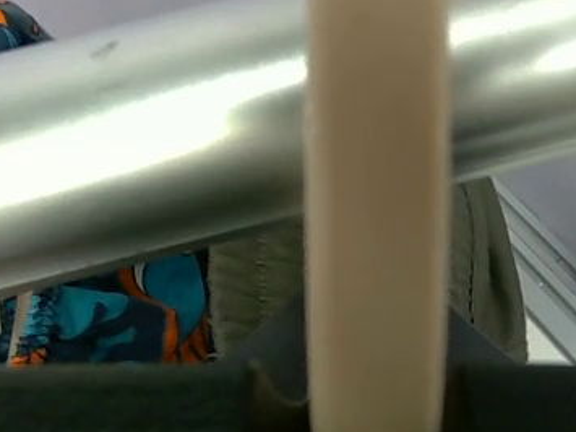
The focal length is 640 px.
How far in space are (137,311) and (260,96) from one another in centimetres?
20.3

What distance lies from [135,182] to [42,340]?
17.4 cm

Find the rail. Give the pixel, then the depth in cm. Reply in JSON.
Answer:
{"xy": [93, 148], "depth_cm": 9.1}

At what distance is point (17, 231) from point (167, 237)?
20 millimetres

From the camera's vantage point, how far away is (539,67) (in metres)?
0.08

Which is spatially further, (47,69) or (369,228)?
(47,69)

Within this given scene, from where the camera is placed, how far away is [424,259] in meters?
0.06

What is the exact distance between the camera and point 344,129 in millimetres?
59

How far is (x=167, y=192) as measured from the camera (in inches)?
3.60

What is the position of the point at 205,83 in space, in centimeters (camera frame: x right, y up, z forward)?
(-1.1, 1.8, 8.9)

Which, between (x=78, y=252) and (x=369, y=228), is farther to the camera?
(x=78, y=252)

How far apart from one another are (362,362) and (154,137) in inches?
1.75

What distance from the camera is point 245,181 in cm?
9.1

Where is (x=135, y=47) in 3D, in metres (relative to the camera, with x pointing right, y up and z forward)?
(-0.022, 0.024, 0.094)

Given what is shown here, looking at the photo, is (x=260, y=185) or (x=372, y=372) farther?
(x=260, y=185)

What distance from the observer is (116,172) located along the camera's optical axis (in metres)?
0.09

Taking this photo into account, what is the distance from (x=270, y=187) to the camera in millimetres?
92

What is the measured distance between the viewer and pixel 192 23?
9.5 centimetres
